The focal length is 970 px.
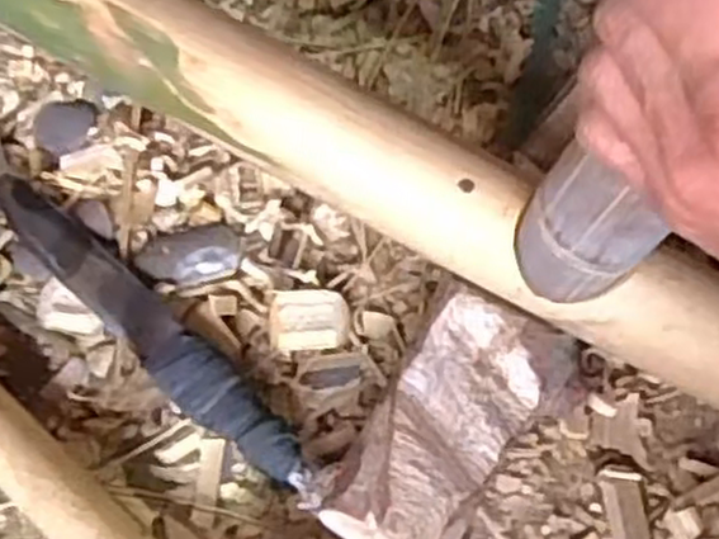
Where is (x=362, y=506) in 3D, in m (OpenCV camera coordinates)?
(0.001, 0.115, 0.468)

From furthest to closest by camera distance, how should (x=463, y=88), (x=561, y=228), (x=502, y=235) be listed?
1. (x=463, y=88)
2. (x=502, y=235)
3. (x=561, y=228)

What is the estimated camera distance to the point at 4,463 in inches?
19.72

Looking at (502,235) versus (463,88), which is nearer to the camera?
(502,235)

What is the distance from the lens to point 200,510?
527mm

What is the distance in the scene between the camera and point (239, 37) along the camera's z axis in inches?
19.73

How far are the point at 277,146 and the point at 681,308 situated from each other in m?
0.214

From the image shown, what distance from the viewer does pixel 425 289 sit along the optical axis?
574 mm

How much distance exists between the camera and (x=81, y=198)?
1.965ft

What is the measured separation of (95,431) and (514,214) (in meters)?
0.264

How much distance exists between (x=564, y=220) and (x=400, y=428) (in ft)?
0.462

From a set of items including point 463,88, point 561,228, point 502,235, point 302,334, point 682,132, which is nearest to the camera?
point 682,132

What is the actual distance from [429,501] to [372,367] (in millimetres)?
105

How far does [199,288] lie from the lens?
1.884 feet

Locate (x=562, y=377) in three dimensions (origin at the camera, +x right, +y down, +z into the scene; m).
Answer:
(0.107, 0.057, 0.515)

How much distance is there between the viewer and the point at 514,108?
61.2 centimetres

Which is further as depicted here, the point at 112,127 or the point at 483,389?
the point at 112,127

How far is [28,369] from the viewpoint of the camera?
0.562 meters

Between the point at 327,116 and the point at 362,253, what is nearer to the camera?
the point at 327,116

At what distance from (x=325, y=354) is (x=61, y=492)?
161mm

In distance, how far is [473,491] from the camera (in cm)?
47.9

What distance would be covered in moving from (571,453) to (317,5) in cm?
33.0

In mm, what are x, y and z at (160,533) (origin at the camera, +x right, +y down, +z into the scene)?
(-108, 143, 521)
